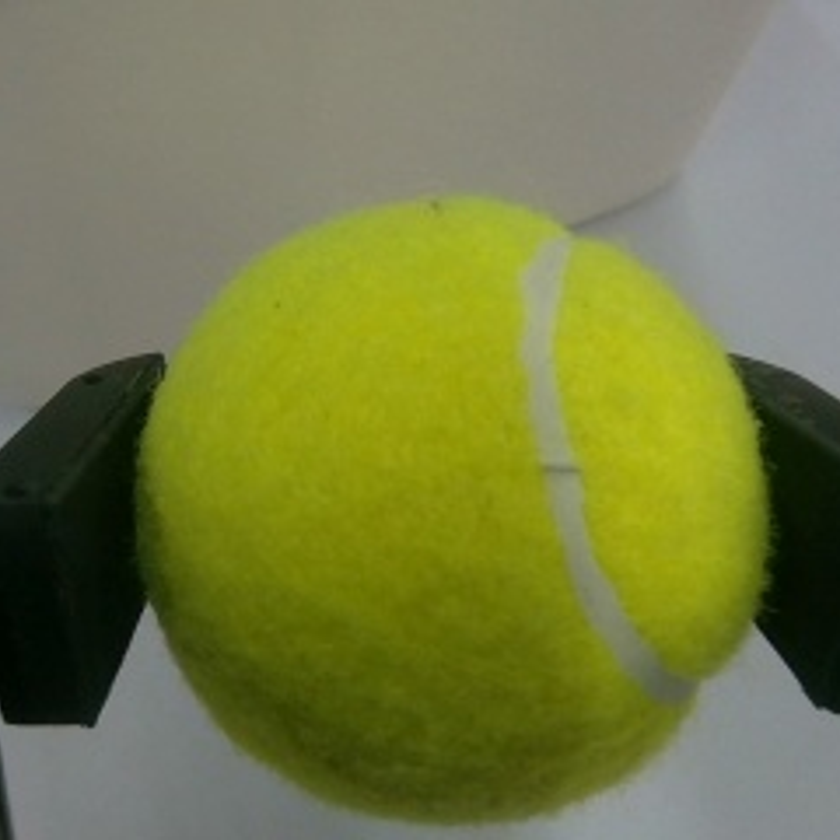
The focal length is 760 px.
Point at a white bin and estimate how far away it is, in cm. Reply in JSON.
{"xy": [5, 166], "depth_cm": 13.4}
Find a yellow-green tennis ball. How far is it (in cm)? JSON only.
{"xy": [453, 484], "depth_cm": 6.8}
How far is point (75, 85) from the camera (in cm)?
12.4
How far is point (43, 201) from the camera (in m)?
0.146
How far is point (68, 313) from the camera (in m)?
0.186
